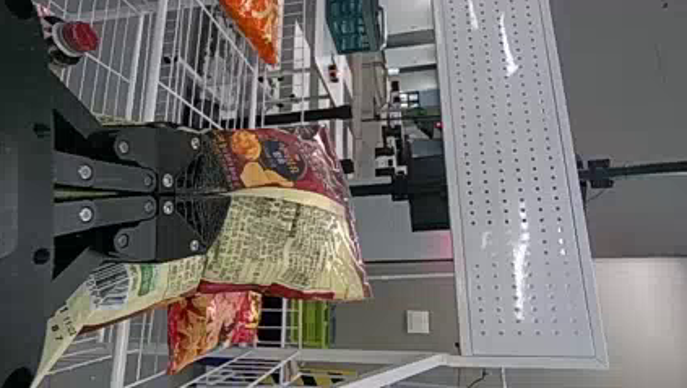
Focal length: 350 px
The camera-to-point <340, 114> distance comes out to 1.9 m.
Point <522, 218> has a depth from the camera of 0.5 m.
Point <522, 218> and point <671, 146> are 2.2 m apart.
